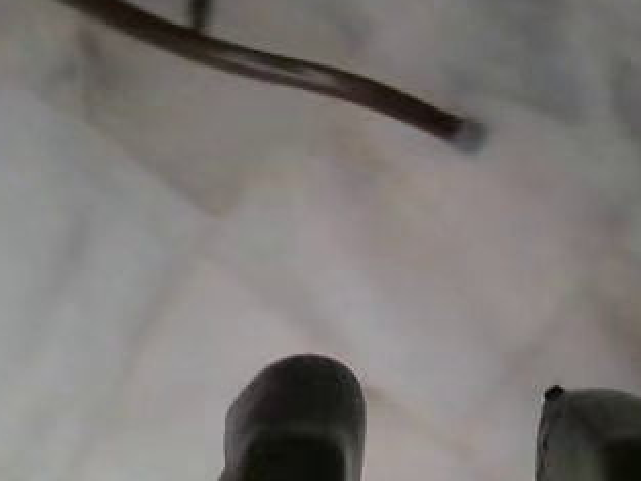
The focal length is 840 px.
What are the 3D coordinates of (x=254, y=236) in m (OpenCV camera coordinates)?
(-0.054, -0.002, 0.697)

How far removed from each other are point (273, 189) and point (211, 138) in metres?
0.083

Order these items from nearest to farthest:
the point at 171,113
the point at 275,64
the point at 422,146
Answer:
the point at 275,64, the point at 422,146, the point at 171,113

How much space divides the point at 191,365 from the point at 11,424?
0.562 ft

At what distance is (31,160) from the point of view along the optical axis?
803mm

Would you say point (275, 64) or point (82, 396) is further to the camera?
point (82, 396)

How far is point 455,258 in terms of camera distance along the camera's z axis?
645 mm

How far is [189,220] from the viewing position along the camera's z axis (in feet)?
2.375

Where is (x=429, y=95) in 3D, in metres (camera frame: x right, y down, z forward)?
(0.092, -0.122, 0.708)

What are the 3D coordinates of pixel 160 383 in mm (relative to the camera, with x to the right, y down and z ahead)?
(-130, 118, 680)

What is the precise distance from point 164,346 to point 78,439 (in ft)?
0.343

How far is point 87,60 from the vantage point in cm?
81.4

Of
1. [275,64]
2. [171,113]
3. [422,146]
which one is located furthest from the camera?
[171,113]

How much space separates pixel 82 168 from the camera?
0.783 meters

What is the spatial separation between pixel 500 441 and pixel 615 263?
6.38 inches

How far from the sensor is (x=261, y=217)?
2.299ft

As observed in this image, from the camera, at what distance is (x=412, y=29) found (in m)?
0.743

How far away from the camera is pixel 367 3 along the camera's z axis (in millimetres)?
764

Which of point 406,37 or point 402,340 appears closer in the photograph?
point 402,340

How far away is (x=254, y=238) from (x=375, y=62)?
18.8 cm

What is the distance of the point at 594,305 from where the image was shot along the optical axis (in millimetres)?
613

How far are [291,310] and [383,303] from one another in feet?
0.246
